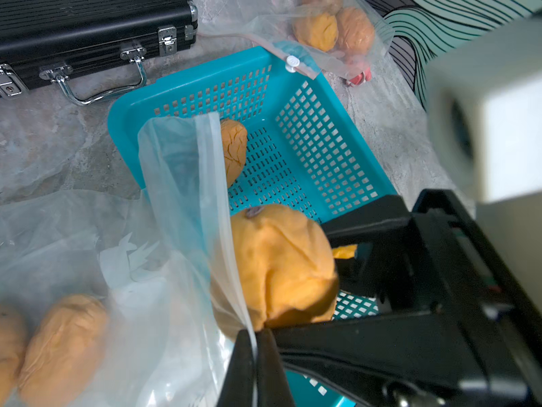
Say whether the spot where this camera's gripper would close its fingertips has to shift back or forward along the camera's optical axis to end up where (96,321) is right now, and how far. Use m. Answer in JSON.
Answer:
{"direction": "forward", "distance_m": 0.132}

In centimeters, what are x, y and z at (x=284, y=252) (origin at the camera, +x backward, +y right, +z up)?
(-10.0, 0.5, -2.0)

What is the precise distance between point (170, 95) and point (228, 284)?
0.717ft

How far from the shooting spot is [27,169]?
24.9 cm

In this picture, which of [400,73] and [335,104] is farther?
[400,73]

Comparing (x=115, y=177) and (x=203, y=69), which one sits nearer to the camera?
(x=203, y=69)

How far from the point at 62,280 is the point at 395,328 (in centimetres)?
32.3

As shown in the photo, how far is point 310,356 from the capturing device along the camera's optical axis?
89 millimetres

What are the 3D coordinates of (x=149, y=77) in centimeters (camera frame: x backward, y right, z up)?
(-33.8, -18.8, 18.1)

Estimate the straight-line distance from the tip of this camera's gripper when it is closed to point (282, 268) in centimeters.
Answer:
2.9

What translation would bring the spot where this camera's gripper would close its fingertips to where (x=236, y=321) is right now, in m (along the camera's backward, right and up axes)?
(-0.001, -0.007, 0.005)

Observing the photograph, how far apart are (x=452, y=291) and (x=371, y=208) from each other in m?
0.048

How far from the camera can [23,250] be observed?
231 millimetres

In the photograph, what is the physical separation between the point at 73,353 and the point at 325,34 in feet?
1.828

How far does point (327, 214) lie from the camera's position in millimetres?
384

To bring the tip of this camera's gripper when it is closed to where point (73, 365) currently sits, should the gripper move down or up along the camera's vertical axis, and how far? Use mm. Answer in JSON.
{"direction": "down", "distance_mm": 95}

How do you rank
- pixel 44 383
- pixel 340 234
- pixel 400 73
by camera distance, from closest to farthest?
1. pixel 340 234
2. pixel 44 383
3. pixel 400 73

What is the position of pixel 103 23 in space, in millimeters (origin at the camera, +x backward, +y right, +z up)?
(-262, -203, 203)

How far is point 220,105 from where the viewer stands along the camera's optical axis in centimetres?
30.2

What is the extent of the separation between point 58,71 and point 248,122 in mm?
253

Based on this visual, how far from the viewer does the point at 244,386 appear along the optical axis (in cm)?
6.4

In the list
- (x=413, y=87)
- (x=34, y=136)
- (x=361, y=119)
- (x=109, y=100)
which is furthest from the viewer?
(x=413, y=87)

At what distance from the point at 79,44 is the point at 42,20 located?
0.035m

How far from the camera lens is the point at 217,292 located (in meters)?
0.104

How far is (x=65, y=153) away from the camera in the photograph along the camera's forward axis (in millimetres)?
267

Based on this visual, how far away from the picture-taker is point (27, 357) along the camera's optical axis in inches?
7.56

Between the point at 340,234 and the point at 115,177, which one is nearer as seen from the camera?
the point at 340,234
